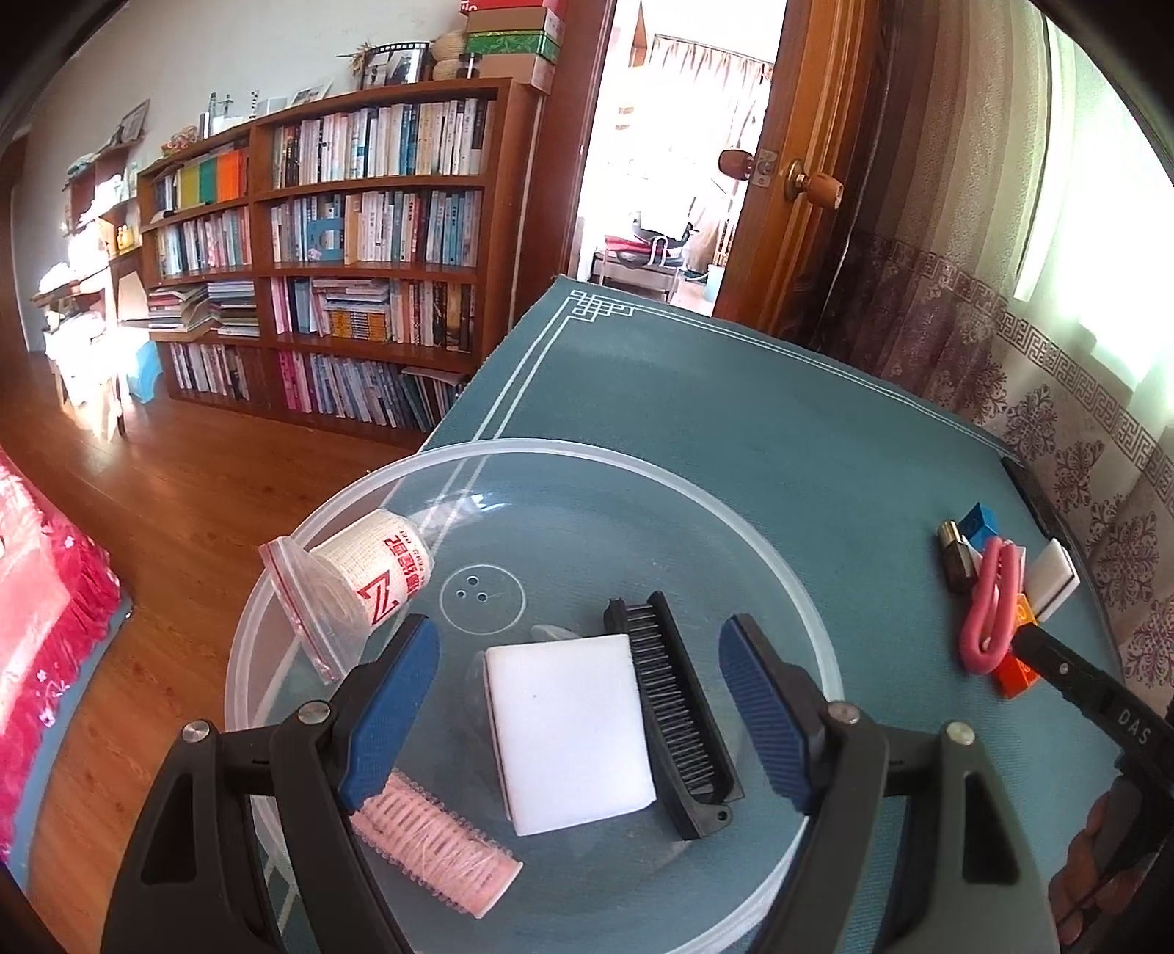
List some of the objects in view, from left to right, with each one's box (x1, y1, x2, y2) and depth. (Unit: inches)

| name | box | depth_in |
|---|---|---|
| wooden bookshelf | [137, 79, 541, 451] | 32.9 |
| clear plastic bowl | [226, 439, 842, 954] | 8.4 |
| white bandage roll | [310, 509, 432, 631] | 5.9 |
| pink hair curler | [351, 771, 522, 919] | 3.8 |
| white square block | [485, 634, 656, 836] | 4.6 |
| black folding comb | [604, 591, 743, 840] | 5.1 |

